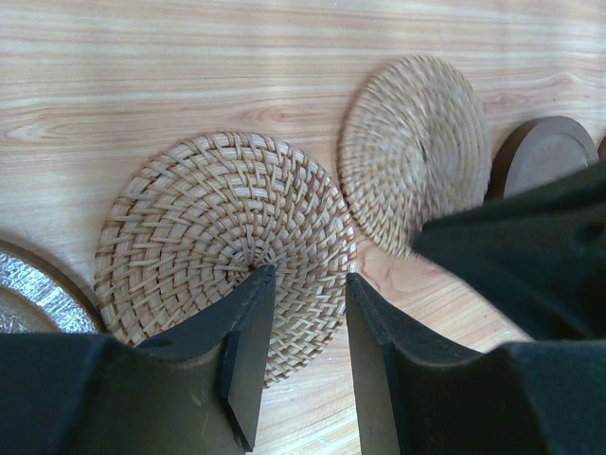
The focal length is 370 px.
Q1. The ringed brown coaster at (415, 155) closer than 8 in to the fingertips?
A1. yes

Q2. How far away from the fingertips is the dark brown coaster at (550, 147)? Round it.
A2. My estimate: 7 in.

